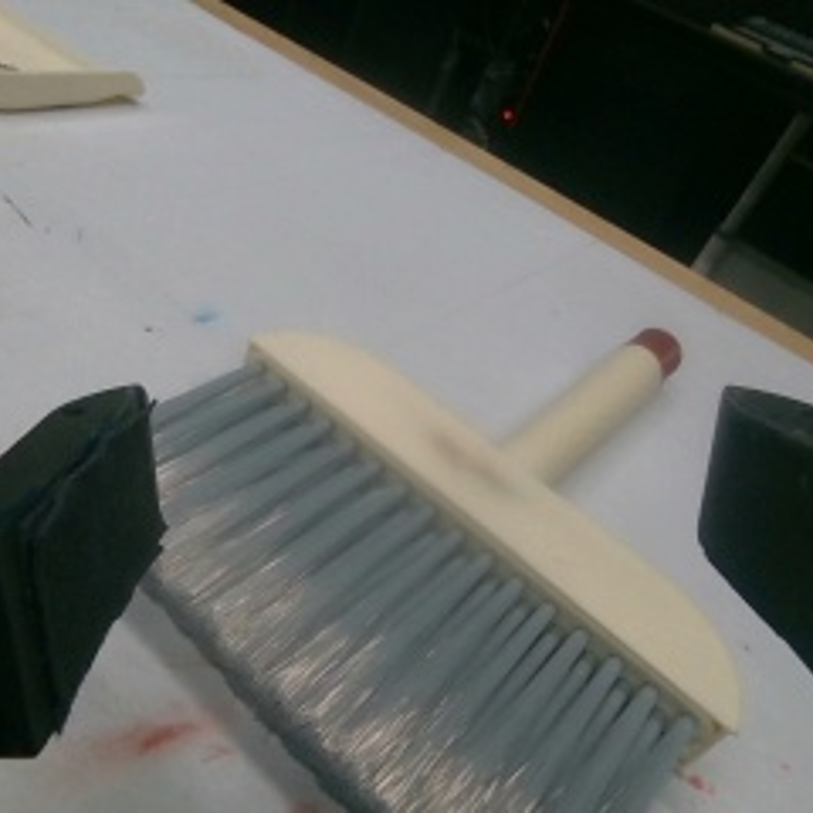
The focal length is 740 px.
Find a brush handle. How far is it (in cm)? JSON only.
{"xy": [618, 384], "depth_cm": 27.3}
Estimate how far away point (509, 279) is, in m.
0.36
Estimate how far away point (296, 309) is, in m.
0.28
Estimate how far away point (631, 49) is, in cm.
167.3
